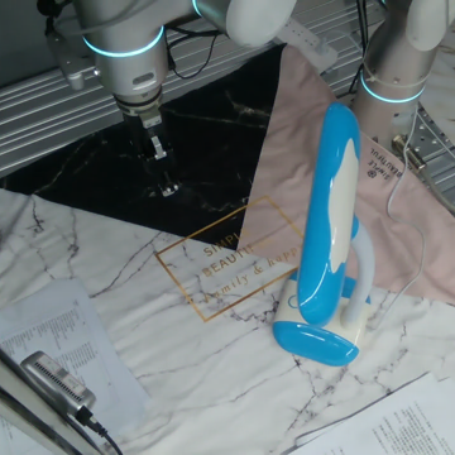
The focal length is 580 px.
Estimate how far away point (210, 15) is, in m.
0.671
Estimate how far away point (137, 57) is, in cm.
72.0
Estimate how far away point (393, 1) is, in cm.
93.9
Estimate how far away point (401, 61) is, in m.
1.019
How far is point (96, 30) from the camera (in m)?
0.676
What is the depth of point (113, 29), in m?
0.671
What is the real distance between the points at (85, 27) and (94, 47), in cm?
2.9
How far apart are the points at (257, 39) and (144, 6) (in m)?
0.133
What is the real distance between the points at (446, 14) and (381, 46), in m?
0.125
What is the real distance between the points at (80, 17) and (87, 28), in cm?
1.5
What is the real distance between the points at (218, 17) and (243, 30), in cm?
3.5
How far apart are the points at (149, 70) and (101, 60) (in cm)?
6.0
